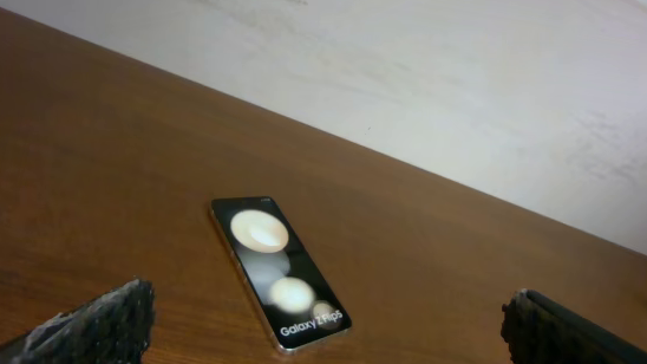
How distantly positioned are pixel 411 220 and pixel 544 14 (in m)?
0.356

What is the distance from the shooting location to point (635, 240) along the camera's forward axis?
0.756 meters

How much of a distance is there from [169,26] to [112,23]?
80 mm

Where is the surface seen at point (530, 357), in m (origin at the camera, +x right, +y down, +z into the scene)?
(0.049, 0.042, 0.090)

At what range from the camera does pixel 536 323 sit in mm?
86

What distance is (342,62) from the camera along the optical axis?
0.576 metres

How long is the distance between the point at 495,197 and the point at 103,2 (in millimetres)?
705

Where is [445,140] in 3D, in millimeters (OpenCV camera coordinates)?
(208, -71, 643)

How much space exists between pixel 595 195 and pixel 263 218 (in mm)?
651

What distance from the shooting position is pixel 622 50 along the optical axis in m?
0.557

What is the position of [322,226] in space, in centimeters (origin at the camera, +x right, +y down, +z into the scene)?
(0.0, 4.9, 42.5)

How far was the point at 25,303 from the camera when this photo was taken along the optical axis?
0.797ft

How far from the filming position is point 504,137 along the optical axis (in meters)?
0.638

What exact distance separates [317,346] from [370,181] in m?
0.298

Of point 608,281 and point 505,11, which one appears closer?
point 505,11

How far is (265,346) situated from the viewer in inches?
11.08

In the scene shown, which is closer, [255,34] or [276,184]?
[276,184]

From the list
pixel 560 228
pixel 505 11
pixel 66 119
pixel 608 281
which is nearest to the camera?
pixel 66 119

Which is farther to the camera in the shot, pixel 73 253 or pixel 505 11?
pixel 505 11

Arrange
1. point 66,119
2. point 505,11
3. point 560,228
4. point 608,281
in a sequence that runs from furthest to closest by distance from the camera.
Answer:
point 560,228 > point 608,281 > point 505,11 > point 66,119

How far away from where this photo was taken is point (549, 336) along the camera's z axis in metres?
0.081

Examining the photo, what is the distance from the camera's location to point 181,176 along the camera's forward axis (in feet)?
1.317

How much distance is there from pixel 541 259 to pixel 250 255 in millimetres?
461
